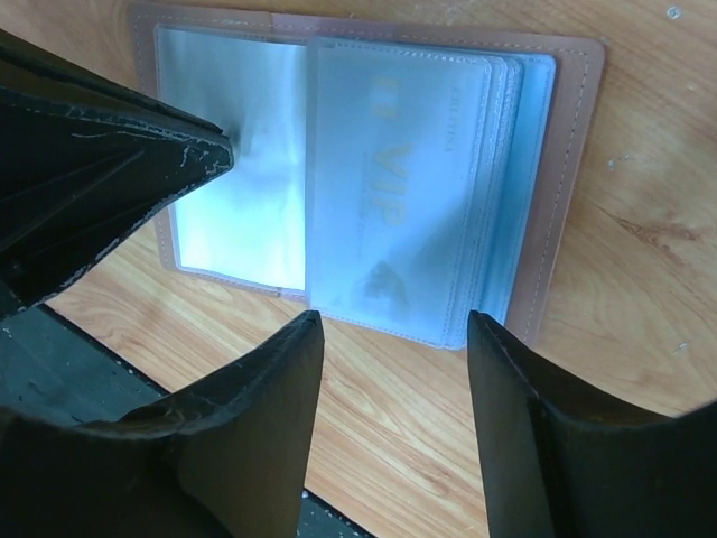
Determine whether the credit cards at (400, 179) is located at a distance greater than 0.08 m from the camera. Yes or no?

Yes

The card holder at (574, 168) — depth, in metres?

About 0.139 m

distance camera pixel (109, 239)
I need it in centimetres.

About 15.3 cm

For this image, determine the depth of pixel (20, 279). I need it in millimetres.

About 138 mm

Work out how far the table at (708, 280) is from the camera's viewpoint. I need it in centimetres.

About 13.6 cm

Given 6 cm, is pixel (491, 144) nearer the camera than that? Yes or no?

No

